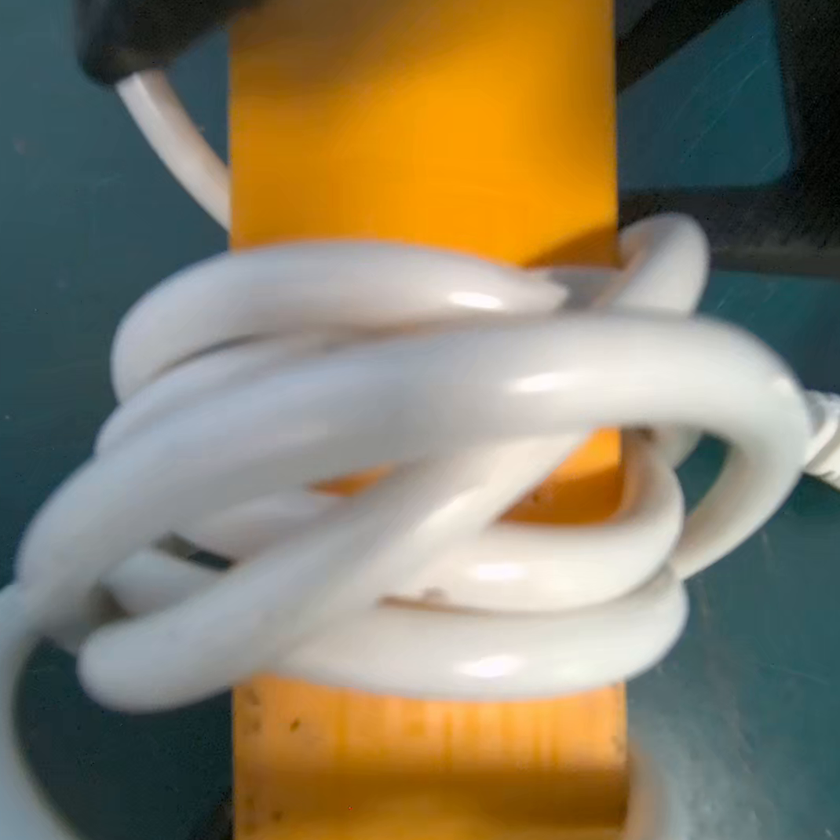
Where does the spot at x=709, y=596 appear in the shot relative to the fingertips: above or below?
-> above
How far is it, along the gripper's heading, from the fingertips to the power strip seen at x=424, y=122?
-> 9 mm
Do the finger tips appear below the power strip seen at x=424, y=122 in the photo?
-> yes
